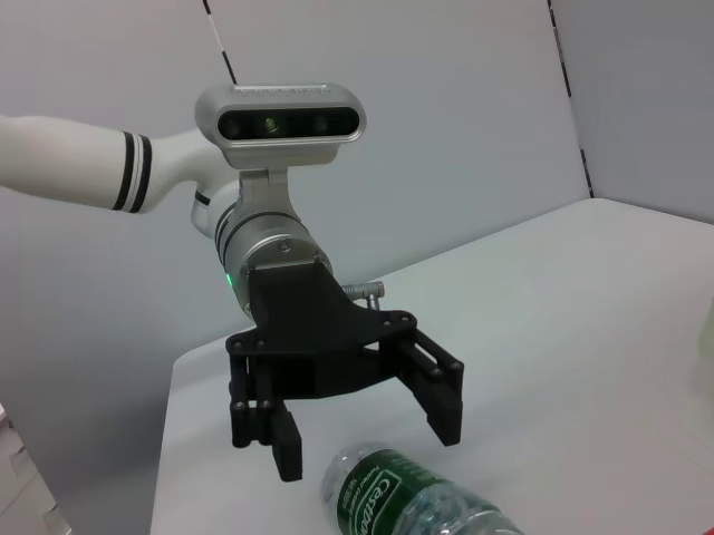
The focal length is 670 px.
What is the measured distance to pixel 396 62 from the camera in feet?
2.785

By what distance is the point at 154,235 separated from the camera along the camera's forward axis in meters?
0.844

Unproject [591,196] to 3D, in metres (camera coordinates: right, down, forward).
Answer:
(0.318, -0.101, 0.950)

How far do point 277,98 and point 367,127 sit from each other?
490 mm

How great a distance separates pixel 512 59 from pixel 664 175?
243 mm

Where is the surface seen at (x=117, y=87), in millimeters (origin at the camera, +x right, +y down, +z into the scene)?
(-288, -212, 796)

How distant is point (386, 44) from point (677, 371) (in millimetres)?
535

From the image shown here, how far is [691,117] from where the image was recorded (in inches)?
27.36

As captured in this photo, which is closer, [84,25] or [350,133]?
[350,133]

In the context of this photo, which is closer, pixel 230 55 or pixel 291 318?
pixel 291 318

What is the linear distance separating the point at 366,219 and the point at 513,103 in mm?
246

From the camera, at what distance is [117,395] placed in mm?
882

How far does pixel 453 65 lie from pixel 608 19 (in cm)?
18.9

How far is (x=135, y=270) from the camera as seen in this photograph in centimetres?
84.9

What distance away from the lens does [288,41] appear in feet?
2.689

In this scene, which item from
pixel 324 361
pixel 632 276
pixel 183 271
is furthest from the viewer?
pixel 183 271

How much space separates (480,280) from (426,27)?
0.325 meters

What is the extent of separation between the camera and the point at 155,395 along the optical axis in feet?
2.922

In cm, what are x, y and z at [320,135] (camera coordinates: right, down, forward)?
(-2.5, -7.8, 39.3)

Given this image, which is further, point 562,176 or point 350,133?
point 562,176

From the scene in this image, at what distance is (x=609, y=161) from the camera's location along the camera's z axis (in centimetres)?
87.2

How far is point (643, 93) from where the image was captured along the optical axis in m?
0.755

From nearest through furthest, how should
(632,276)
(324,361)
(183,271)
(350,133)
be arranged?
(324,361) < (350,133) < (632,276) < (183,271)
